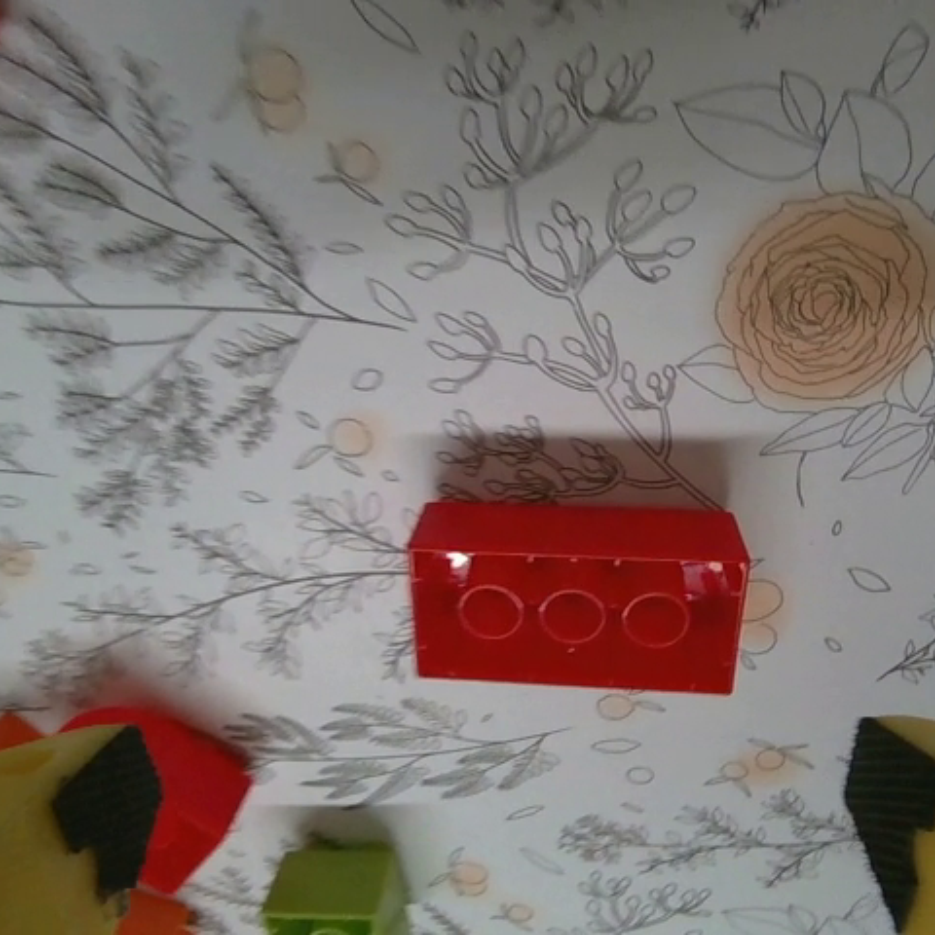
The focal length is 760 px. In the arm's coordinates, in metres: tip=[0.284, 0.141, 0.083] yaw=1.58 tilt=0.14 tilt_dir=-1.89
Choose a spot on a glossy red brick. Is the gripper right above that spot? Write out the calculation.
Glossy red brick: at (577, 620)
Where the gripper would land: (538, 545)
Gap right in the image ≈ 0.008 m
Gap up in the image ≈ -0.017 m
Image right, in the arm's axes = (cos(yaw), sin(yaw)) = (cos(1.58), sin(1.58)) = (-0.009, 1.000)
Image up, in the arm's axes = (-sin(yaw), cos(yaw)) = (-1.000, -0.009)
Move = gap right · image right + gap up · image up = 0.008 · (-0.009, 1.000) + (-0.017) · (-1.000, -0.009) = (0.017, 0.008) m
New position = tip + move = (0.284, 0.141) + (0.017, 0.008) = (0.301, 0.149) m
Length of the move = √(0.017² + 0.008²) = 0.019 m
Lined up (within 0.02 m)? 0.019 < 0.02, so yes
